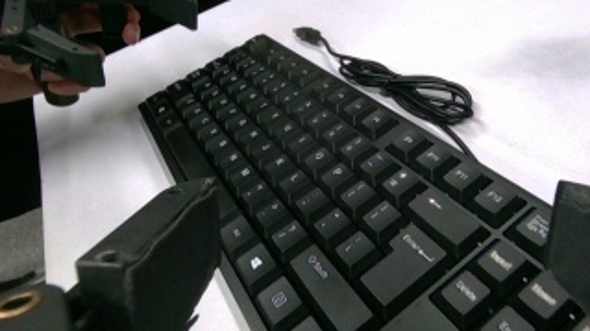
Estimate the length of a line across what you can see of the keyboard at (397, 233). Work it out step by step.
True size ≈ 13.1 cm
Opposite edges: (243, 312), (505, 178)
Size in pixels = sqrt((505 - 243)^2 + (312 - 178)^2) = 294 px
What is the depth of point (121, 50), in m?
0.485
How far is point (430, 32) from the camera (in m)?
0.336
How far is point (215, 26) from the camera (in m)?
0.465
